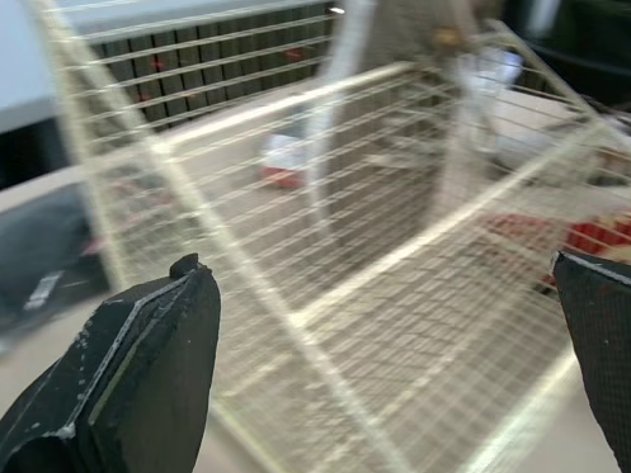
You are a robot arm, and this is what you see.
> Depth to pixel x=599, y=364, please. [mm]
82mm
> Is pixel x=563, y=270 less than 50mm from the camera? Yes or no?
no
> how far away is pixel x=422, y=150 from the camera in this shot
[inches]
10.9in
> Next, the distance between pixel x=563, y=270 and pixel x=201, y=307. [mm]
68mm
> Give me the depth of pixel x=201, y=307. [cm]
8.8cm
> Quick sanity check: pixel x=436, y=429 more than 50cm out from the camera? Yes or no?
no
